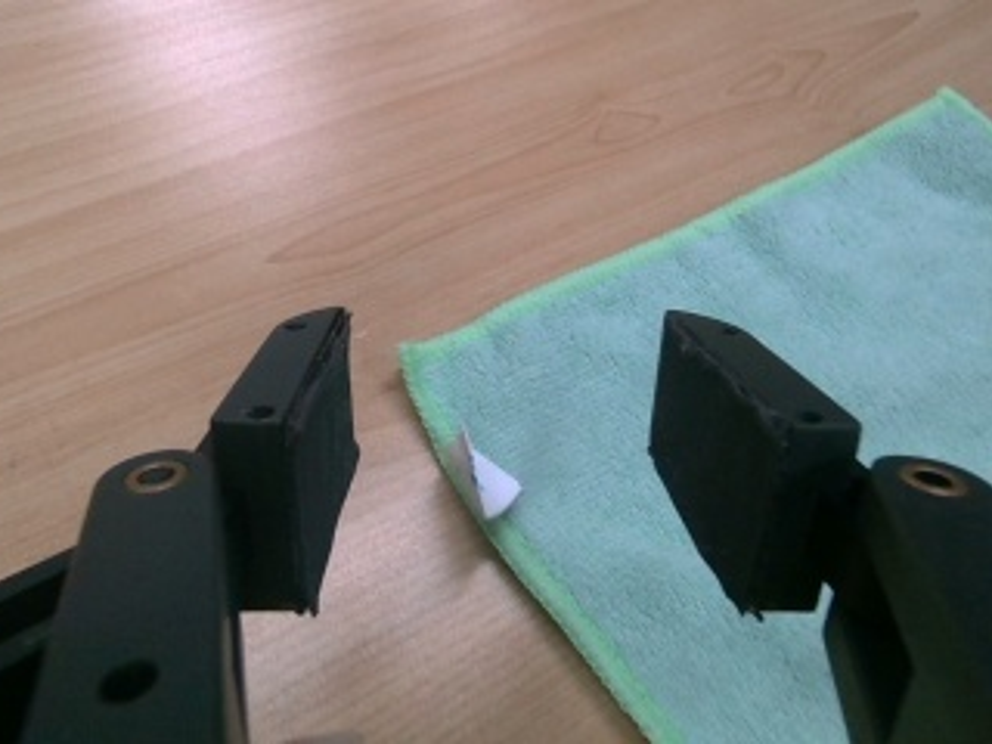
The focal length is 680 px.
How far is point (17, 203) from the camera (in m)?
0.204
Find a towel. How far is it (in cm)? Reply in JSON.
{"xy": [912, 268], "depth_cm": 22.7}
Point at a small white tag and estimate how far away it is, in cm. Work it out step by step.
Pixel: (491, 488)
Endpoints: (450, 450), (507, 507)
Size in pixels = sqrt((507 - 450)^2 + (507 - 450)^2) = 81 px
Actual size: about 2.1 cm
Distance = focal length * actual size / size in pixels = 680 * 2.1 / 81 = 17.6 cm
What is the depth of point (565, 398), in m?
0.187
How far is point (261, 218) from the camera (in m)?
0.210
